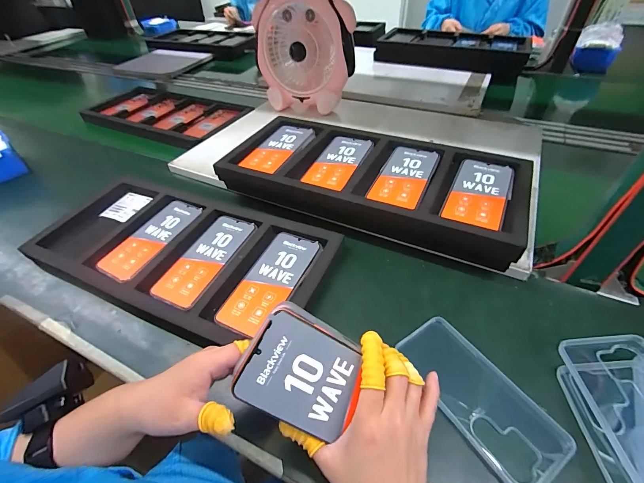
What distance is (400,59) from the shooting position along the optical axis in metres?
1.093

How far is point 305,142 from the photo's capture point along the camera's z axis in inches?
23.37

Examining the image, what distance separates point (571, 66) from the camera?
3.285 ft

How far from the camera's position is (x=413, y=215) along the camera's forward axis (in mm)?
424

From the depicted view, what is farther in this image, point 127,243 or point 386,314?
point 127,243

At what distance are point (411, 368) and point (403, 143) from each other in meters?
0.426

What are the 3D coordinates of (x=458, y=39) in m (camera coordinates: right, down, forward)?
(0.481, -0.711, 1.097)

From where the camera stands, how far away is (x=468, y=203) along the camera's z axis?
1.474ft

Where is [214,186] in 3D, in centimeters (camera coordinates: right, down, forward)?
(-22.1, -11.3, 63.9)

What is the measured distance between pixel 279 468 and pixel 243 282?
0.731 feet

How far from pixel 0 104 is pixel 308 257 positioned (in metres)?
1.607

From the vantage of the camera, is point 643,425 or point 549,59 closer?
point 643,425

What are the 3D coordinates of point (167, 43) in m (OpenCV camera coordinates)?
(-0.694, -0.886, 1.396)

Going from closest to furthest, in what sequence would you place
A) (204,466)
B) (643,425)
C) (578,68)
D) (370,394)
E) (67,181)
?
(370,394), (643,425), (204,466), (67,181), (578,68)

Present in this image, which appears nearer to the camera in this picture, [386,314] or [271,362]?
[271,362]

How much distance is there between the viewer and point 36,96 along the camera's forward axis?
1.278 m

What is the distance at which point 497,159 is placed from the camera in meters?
0.519

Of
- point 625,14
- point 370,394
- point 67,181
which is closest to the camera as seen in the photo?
point 370,394

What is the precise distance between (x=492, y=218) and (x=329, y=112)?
53.1 centimetres

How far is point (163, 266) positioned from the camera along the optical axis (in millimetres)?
471

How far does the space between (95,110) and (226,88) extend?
1.299 ft

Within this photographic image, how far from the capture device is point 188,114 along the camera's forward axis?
89.4 centimetres

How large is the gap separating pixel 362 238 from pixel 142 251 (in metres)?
0.354
